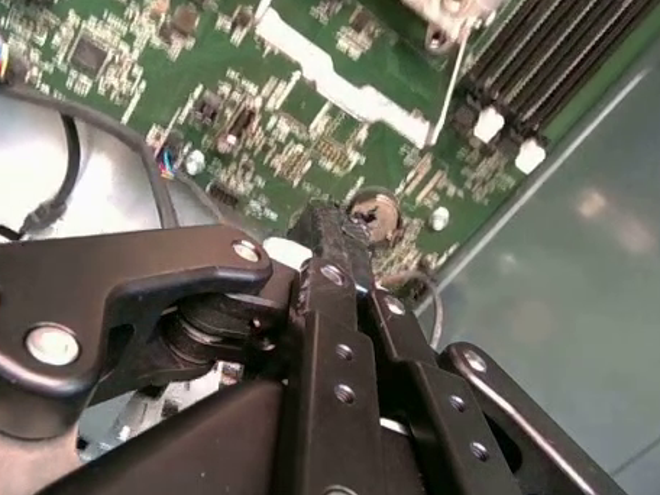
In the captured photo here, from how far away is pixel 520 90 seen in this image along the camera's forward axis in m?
0.214

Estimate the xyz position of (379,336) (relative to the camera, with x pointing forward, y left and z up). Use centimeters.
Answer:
(11.8, -1.0, -1.8)

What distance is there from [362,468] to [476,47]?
17.7 cm

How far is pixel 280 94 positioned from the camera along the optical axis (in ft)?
0.699

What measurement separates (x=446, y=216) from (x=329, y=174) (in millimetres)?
51

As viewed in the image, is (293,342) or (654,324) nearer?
(293,342)

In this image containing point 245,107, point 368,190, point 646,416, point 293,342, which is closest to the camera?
point 293,342

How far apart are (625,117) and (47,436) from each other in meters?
0.207

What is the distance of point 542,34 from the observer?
20.7 centimetres

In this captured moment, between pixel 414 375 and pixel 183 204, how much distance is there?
17.0 centimetres

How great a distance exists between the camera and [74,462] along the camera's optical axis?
0.065 metres

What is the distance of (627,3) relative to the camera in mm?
205

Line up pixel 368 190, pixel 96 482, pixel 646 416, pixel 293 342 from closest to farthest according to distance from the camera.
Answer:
1. pixel 96 482
2. pixel 293 342
3. pixel 646 416
4. pixel 368 190

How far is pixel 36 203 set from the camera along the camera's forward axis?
235 mm

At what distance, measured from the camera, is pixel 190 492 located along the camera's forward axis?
0.206ft

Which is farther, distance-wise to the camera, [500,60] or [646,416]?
[500,60]

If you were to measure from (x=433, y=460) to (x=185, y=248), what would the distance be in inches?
2.21

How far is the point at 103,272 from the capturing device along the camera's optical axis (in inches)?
3.38

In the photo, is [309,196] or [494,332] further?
[309,196]

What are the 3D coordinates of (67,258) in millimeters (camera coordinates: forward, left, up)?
(85, 40, -2)

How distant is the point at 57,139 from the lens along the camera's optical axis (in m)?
0.227

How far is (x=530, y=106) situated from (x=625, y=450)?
12.7cm

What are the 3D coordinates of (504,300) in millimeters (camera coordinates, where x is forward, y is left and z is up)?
(209, -62, -19)
